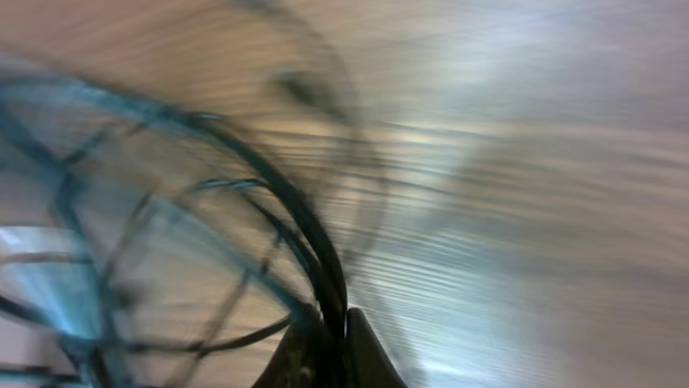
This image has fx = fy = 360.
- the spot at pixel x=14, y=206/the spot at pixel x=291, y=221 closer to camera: The spot at pixel x=291, y=221
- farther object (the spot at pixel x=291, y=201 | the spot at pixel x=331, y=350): The spot at pixel x=291, y=201
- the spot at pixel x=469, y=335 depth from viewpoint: 0.235 metres
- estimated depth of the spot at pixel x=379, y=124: 0.223 metres
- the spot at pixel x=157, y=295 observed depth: 0.329 metres
